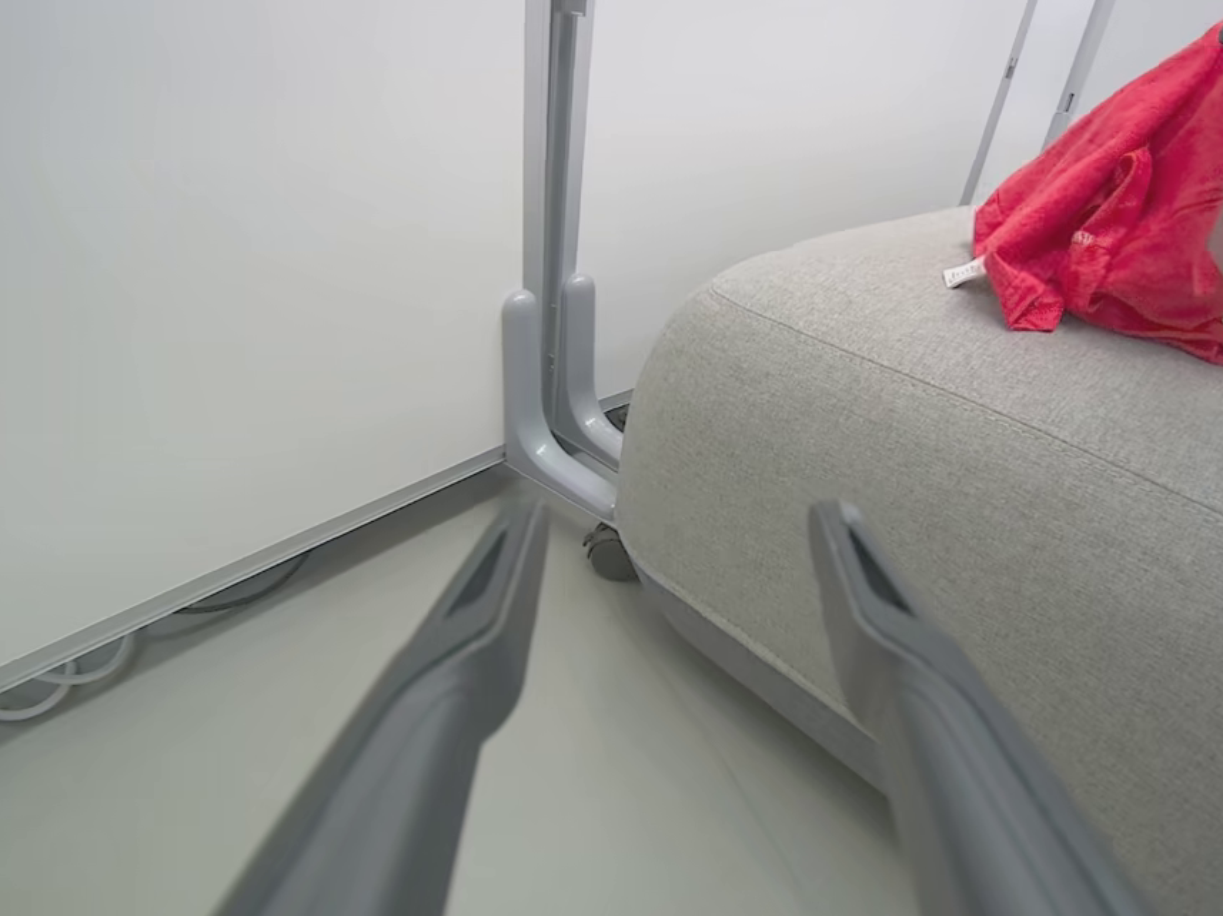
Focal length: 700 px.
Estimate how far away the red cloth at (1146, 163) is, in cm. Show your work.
Actual span ≈ 14.8 cm
Endpoints: (1104, 326), (1174, 55)
Span in the image = √((1174 - 1104)² + (326 - 55)²) = 280 px
Distance from the camera = focal length × actual span / span in the image = 700 × 14.8 / 280 = 37.0 cm
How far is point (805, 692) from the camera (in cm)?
47.0
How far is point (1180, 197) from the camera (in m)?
0.347
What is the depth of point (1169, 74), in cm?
36.3
